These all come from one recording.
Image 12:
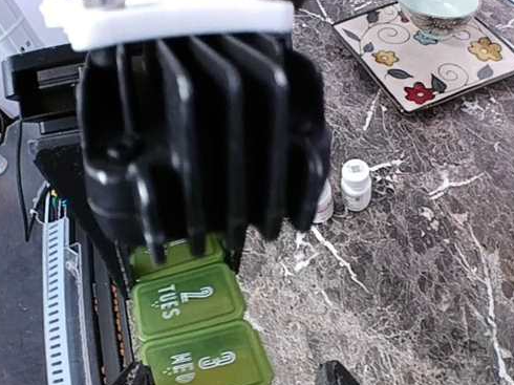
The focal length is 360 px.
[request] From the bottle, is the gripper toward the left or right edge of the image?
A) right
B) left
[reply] B)
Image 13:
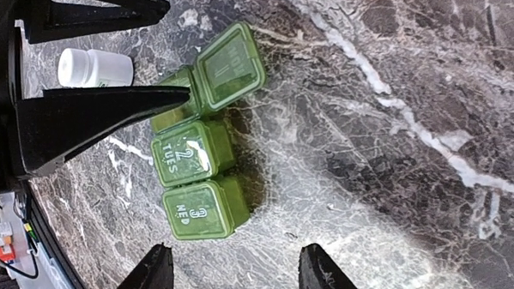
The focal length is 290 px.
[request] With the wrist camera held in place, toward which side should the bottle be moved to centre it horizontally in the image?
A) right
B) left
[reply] A)
